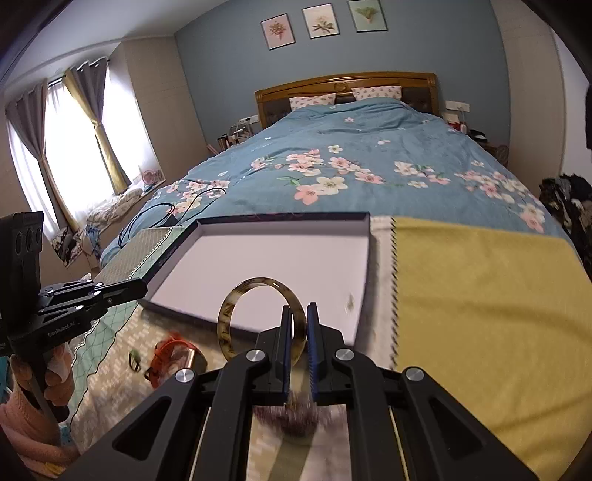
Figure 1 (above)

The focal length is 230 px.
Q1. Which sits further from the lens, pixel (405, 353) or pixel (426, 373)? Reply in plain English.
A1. Of pixel (426, 373) and pixel (405, 353), the one farther from the camera is pixel (405, 353).

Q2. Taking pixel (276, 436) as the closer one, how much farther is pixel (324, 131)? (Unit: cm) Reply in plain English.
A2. The distance from the camera to pixel (324, 131) minus the distance to pixel (276, 436) comes out to 98.1 centimetres.

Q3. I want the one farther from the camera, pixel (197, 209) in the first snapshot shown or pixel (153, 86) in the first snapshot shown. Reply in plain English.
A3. Comparing pixel (153, 86) in the first snapshot shown and pixel (197, 209) in the first snapshot shown, the more distant object is pixel (153, 86) in the first snapshot shown.

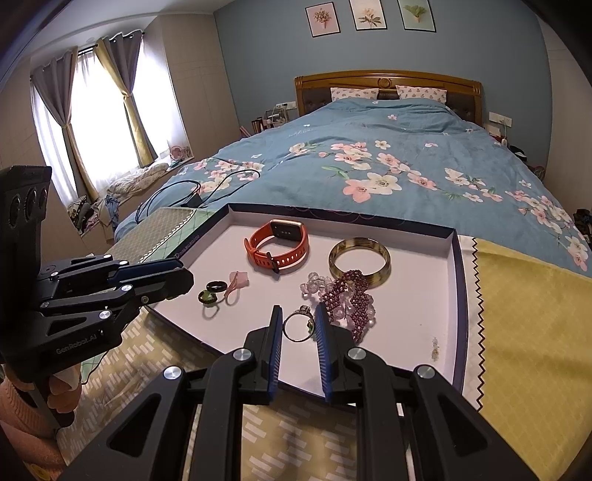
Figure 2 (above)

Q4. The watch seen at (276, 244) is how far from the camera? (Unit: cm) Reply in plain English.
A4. Along the camera's viewing axis, the watch seen at (276, 244) is 26.9 centimetres out.

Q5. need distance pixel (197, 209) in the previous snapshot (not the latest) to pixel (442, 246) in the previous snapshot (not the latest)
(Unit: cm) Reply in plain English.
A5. Taking depth into account, pixel (197, 209) in the previous snapshot (not the latest) and pixel (442, 246) in the previous snapshot (not the latest) are 79.6 centimetres apart.

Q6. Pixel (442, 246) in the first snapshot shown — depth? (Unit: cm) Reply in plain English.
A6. The camera sees pixel (442, 246) in the first snapshot shown at a depth of 24.2 centimetres.

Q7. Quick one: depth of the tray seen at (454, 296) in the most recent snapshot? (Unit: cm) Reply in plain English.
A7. The range from the camera to the tray seen at (454, 296) in the most recent snapshot is 15.9 centimetres.

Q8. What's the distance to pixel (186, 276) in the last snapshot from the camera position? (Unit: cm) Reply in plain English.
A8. The range from the camera to pixel (186, 276) in the last snapshot is 14.3 centimetres.

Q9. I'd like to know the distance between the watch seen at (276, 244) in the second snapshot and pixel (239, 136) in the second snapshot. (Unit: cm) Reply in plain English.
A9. The estimated distance from pixel (239, 136) in the second snapshot to the watch seen at (276, 244) in the second snapshot is 288.8 centimetres.

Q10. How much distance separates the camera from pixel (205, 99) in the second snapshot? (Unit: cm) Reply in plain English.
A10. From the lens, pixel (205, 99) in the second snapshot is about 197.5 centimetres away.

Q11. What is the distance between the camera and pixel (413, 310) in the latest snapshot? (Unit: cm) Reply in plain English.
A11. The camera's distance to pixel (413, 310) in the latest snapshot comes out to 17.1 centimetres.

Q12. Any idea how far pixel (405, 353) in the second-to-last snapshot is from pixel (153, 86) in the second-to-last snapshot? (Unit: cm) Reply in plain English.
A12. The distance from pixel (405, 353) in the second-to-last snapshot to pixel (153, 86) in the second-to-last snapshot is 298.7 centimetres.

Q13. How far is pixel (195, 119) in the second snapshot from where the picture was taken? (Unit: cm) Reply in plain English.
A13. From where the picture was taken, pixel (195, 119) in the second snapshot is about 197.2 centimetres away.

